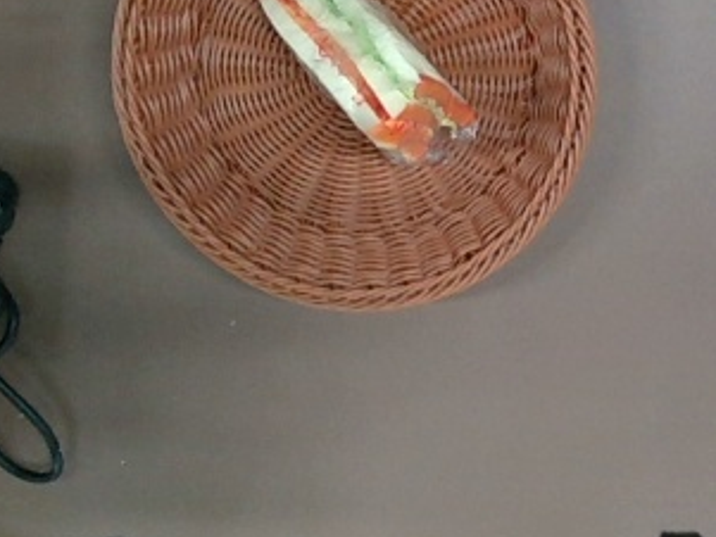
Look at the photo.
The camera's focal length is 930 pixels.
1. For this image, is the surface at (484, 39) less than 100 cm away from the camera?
Yes.
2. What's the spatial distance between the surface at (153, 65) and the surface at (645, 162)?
32.4 cm.
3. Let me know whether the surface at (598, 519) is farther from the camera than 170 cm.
No.
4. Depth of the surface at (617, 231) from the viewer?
61.9 cm.
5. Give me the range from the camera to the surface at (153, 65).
59.1 cm.
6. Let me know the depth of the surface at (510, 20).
57.2 cm.
